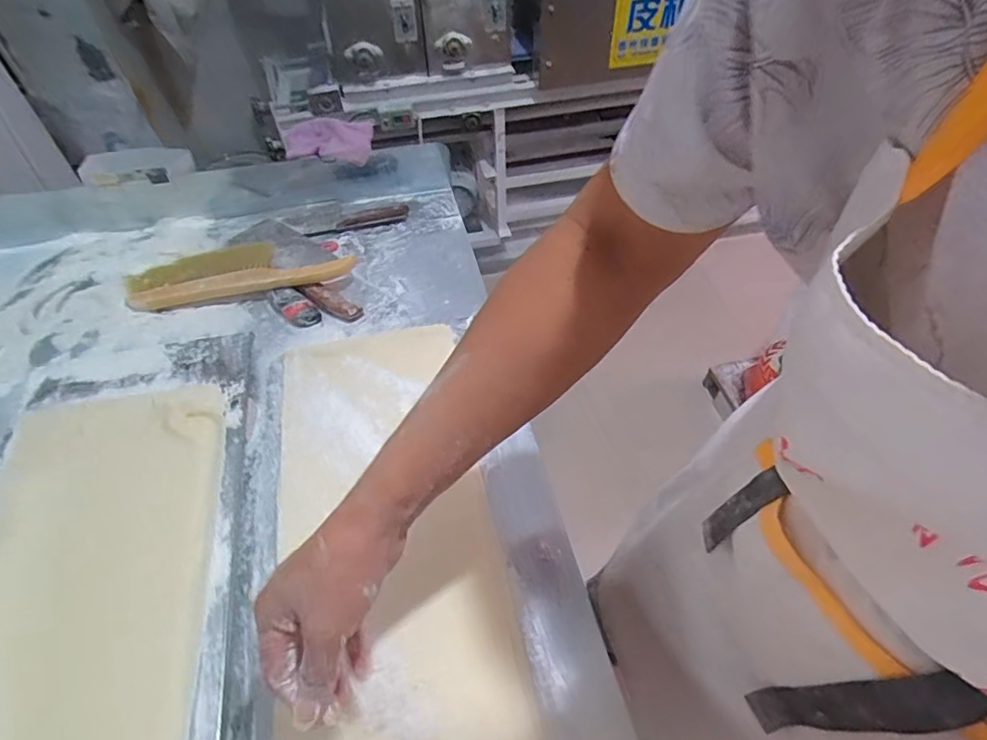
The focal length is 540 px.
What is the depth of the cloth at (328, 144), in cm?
92.3
